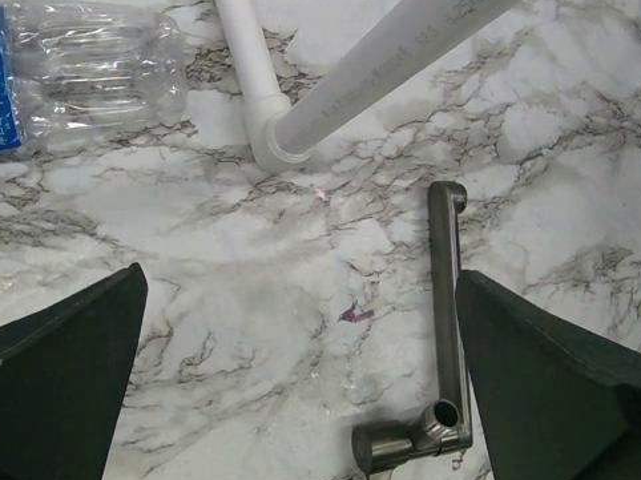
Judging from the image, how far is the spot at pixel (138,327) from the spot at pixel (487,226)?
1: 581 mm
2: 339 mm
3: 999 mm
2
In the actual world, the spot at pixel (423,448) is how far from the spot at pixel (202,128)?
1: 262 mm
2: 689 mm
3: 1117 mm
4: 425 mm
1
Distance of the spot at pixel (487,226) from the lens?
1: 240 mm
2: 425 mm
2
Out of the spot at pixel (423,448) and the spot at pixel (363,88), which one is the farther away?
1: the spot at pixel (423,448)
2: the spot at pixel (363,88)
1
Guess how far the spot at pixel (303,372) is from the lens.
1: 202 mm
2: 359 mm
2
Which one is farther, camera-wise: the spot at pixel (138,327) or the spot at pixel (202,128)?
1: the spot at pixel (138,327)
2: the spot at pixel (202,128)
2
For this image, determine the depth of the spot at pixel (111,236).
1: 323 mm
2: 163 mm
1
